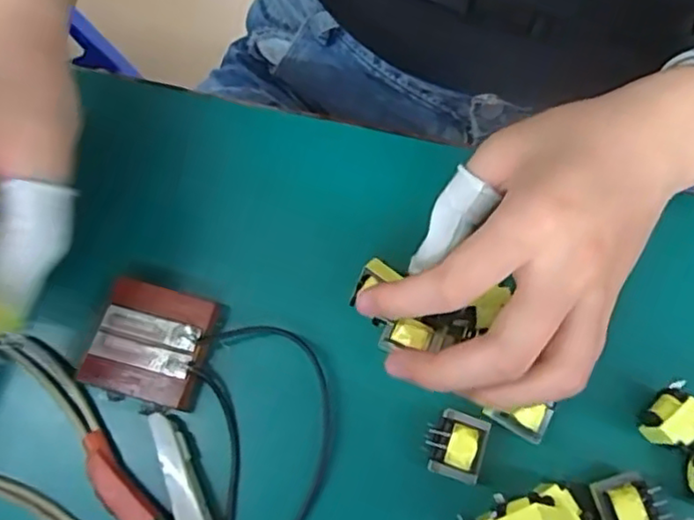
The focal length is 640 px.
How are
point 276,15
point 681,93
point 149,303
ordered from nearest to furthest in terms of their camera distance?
point 681,93
point 149,303
point 276,15

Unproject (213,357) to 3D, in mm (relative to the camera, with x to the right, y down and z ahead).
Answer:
(-59, 43, 295)

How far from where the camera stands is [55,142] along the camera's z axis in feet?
0.82

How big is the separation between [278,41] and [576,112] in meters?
0.24

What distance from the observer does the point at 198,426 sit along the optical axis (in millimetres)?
287

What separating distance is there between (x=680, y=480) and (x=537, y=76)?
0.23 meters

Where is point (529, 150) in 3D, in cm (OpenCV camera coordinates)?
(7.6, -4.6, 25.7)

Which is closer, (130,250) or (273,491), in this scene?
(273,491)

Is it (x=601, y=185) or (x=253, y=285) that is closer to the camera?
(x=601, y=185)

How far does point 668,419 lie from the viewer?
9.61 inches

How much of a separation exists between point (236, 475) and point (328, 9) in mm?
290

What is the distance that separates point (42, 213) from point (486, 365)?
17.2 centimetres

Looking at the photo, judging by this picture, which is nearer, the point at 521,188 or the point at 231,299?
the point at 521,188

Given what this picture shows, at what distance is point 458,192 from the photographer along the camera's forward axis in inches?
10.73

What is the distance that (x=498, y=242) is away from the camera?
227 mm

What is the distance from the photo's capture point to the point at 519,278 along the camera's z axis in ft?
0.77

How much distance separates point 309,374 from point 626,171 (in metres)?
0.16

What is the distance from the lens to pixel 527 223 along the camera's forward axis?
8.92 inches

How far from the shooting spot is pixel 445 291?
0.23 m

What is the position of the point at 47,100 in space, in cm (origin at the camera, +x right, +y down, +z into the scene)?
(-11.4, -6.2, 25.3)

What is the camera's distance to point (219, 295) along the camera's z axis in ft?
0.99

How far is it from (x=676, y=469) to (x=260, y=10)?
0.41 m

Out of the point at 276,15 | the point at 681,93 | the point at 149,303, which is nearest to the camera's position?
the point at 681,93
